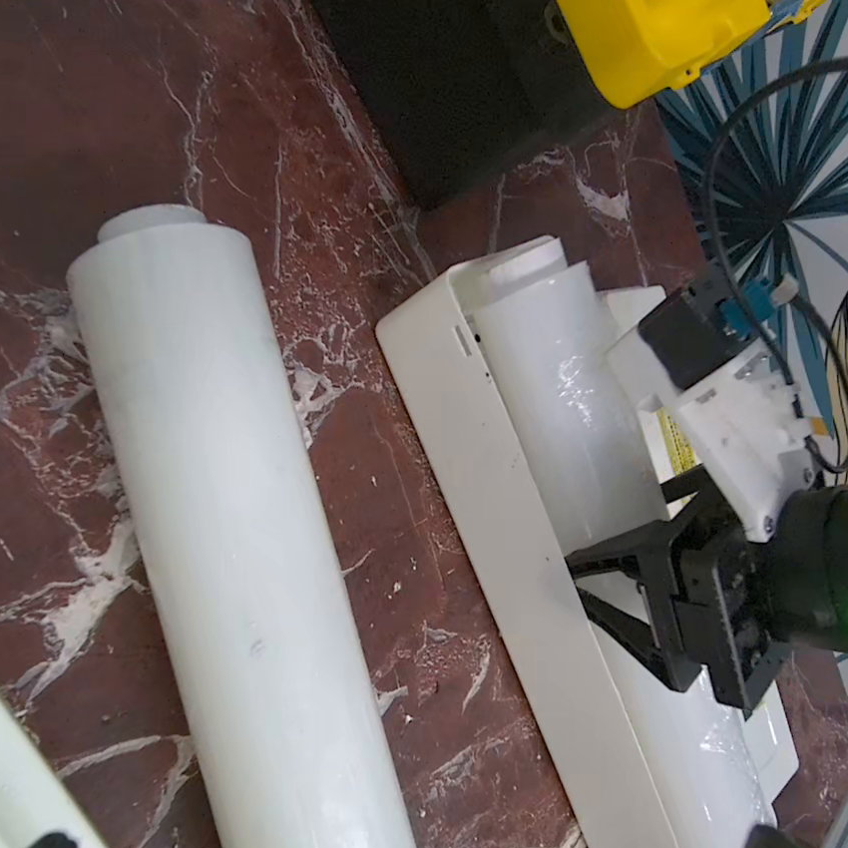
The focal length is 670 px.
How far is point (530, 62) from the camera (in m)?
0.285
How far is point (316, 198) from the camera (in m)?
0.346
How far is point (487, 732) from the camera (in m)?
0.355
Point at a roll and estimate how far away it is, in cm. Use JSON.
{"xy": [166, 289], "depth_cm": 22.4}
